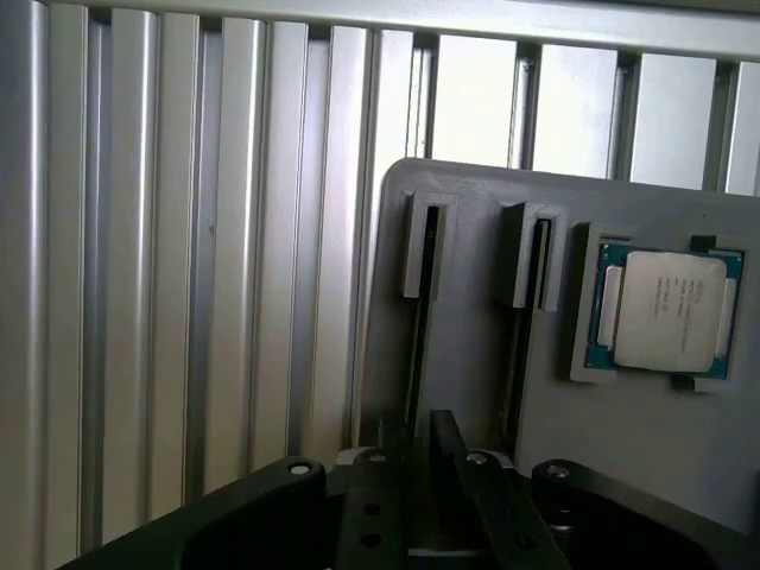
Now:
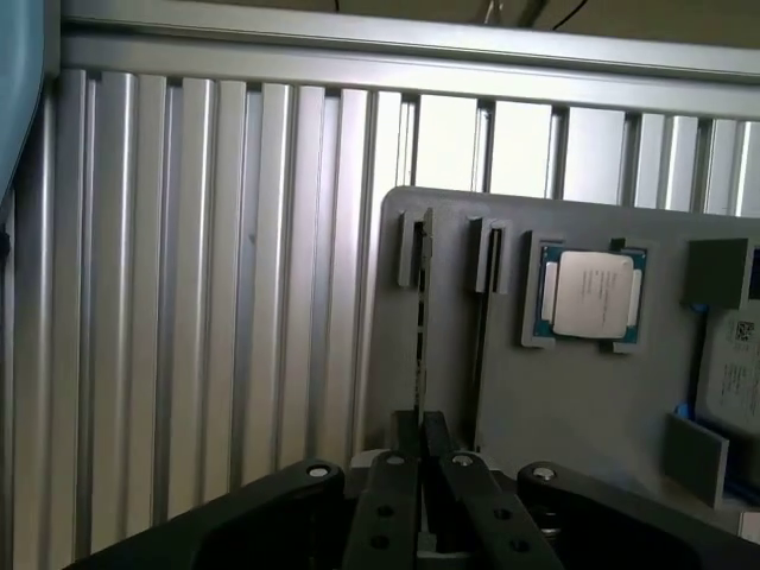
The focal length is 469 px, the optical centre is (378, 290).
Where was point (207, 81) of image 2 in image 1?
[145, 14]
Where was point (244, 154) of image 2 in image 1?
[199, 114]
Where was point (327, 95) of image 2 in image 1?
[312, 36]
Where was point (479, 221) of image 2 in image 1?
[517, 208]
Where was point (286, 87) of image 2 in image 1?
[255, 23]
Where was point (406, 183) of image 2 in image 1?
[417, 155]
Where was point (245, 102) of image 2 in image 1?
[199, 44]
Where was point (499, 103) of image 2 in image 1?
[546, 48]
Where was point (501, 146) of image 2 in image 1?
[547, 107]
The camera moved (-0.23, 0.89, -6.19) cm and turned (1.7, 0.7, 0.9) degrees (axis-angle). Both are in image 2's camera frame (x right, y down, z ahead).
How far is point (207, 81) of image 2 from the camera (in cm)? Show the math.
In image 1: (145, 14)
Lens distortion: small
With the camera's turn undone = (145, 14) rotated by (-1.7, -0.7, -0.9) degrees = (138, 34)
Parallax in x = 138 - 207 = -69 px
Pixels from centre = 138 - 378 = -240 px
Depth = (focal length · move right - pixels from centre · move ahead) / parallax = (469 · (-0.23) - (-240) · (-6.19)) / (-69) = (-107.87 - 1485.6) / (-69) = -1593.47 / (-69) = 23.1 cm
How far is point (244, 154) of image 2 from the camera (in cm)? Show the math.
In image 1: (199, 114)
Lens distortion: small
With the camera's turn undone = (199, 114) rotated by (-1.7, -0.7, -0.9) degrees = (192, 132)
Parallax in x = 192 - 244 = -52 px
Pixels from centre = 192 - 378 = -186 px
Depth = (focal length · move right - pixels from centre · move ahead) / parallax = (469 · (-0.23) - (-186) · (-6.19)) / (-52) = (-107.87 - 1151.34) / (-52) = -1259.21 / (-52) = 24.2 cm
